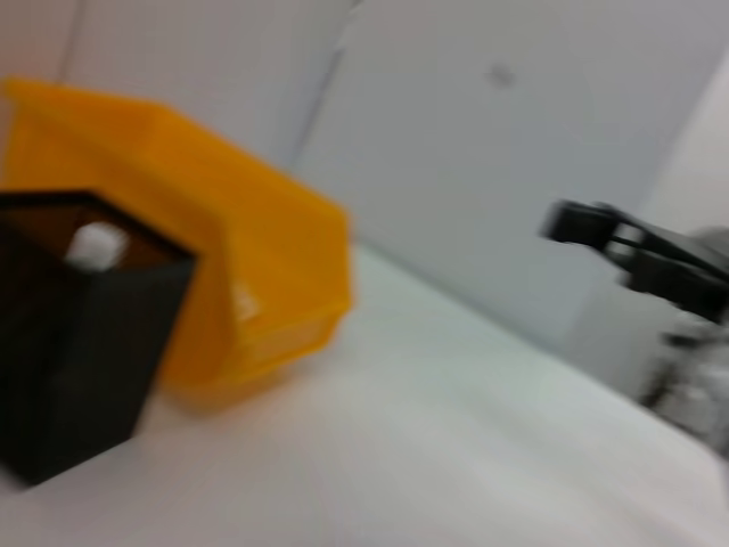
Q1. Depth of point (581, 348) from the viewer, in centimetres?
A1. Estimated at 265.8 centimetres.

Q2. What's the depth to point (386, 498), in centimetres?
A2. I'd estimate 41.2 centimetres.

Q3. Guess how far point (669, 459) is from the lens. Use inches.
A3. Somewhere near 26.5 inches.

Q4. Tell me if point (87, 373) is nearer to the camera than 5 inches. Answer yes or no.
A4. No

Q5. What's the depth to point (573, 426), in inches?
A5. Around 25.3 inches.

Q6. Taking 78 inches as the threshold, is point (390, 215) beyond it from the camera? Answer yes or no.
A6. No

